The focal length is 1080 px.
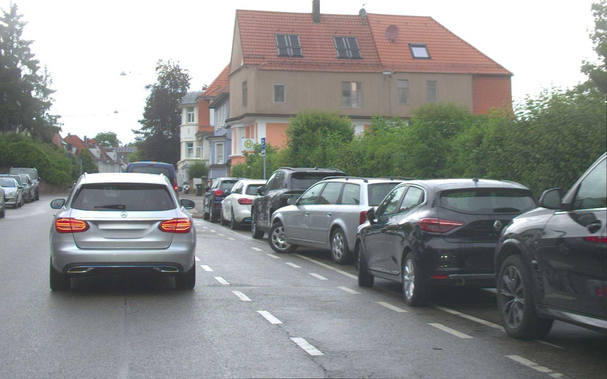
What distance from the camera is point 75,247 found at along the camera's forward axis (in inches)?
481

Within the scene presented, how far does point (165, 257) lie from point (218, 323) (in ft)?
8.03

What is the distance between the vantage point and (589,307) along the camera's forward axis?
8.33m

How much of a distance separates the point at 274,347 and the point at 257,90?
62077 millimetres

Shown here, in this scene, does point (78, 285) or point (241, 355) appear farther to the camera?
point (78, 285)

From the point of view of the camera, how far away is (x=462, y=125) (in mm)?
25128

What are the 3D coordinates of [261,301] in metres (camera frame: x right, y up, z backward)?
(-0.44, -1.29, -12.11)

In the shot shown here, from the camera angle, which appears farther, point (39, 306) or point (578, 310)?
point (39, 306)

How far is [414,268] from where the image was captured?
484 inches

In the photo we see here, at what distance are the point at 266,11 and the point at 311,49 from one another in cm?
508

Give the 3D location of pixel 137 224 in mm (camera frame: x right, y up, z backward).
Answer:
(-1871, -439, -12317)

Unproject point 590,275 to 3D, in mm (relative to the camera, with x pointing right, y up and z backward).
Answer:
(2178, -673, -8170)

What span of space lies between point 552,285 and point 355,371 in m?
2.13

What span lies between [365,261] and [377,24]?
201 feet

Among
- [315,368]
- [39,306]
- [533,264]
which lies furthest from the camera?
[39,306]

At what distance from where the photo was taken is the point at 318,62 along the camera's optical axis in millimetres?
70611

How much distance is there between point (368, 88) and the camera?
71504 mm

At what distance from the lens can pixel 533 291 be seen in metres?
9.34

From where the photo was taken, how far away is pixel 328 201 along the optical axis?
63.0ft

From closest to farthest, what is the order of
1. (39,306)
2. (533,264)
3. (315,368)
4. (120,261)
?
(315,368) < (533,264) < (39,306) < (120,261)

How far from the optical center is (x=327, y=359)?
8.29m

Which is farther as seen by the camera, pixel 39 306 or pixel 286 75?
pixel 286 75

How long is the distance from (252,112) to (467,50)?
50.6ft
